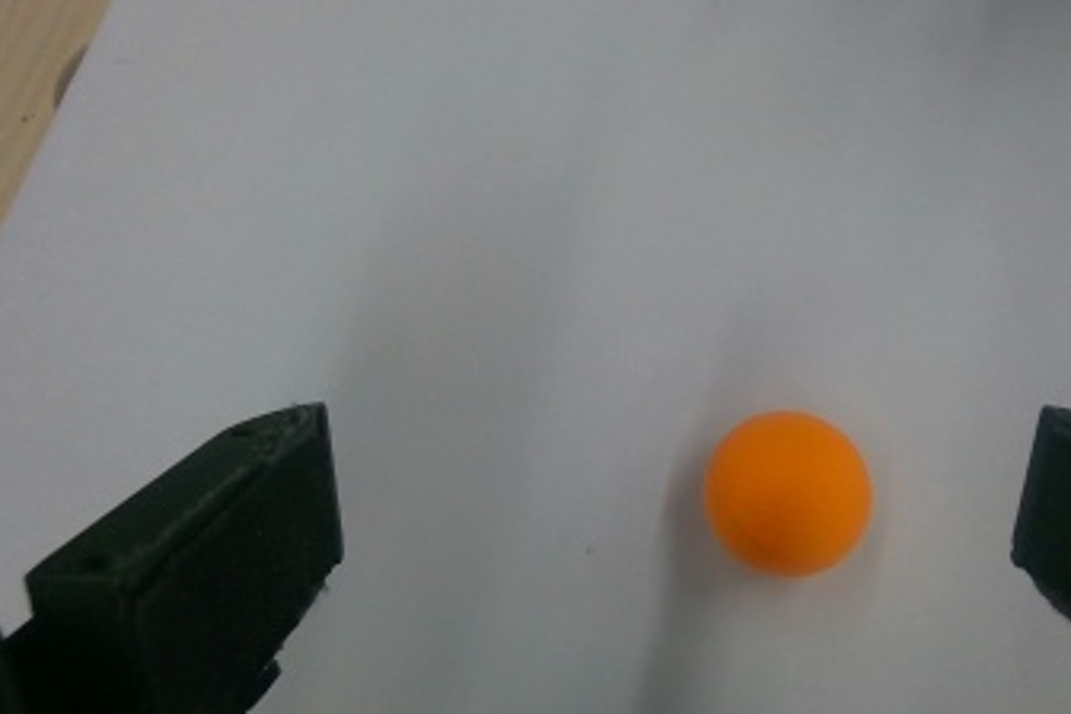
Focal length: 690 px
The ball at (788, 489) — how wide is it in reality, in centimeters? About 3.9 cm across.
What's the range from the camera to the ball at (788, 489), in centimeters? That's 15.7 cm.
